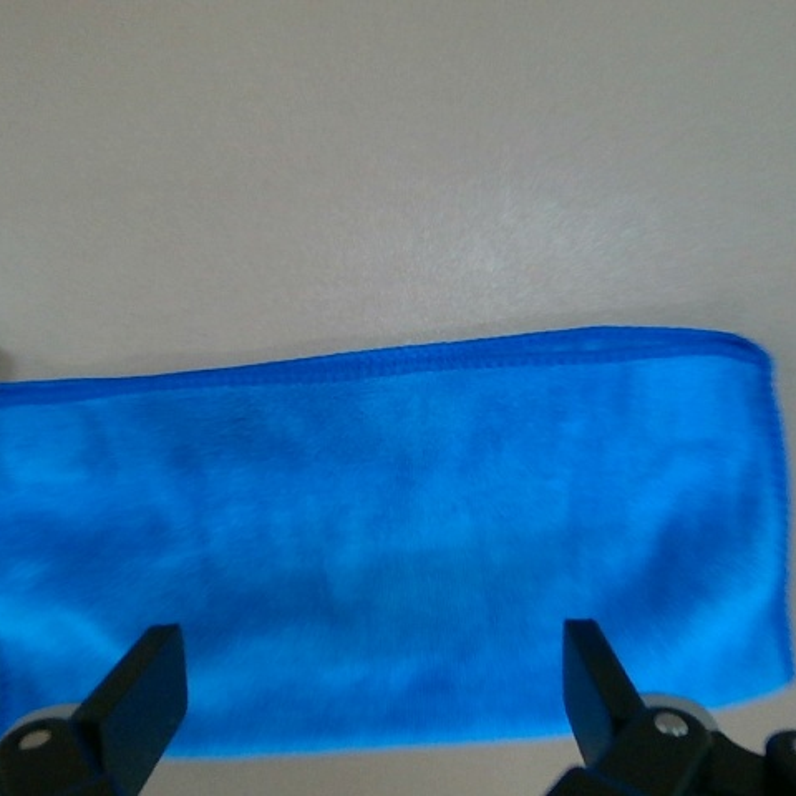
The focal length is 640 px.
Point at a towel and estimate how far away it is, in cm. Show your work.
Position in the image: (370, 531)
Endpoints: (351, 354), (358, 748)
Apparent size = √((358 - 351)² + (748 - 354)²) = 394 px
Physical size ≈ 14.7 cm
Depth = focal length · physical size / apparent size = 640 · 14.7 / 394 = 23.9 cm
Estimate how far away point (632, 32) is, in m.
0.217
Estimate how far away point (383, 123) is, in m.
0.219
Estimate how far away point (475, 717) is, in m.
0.237
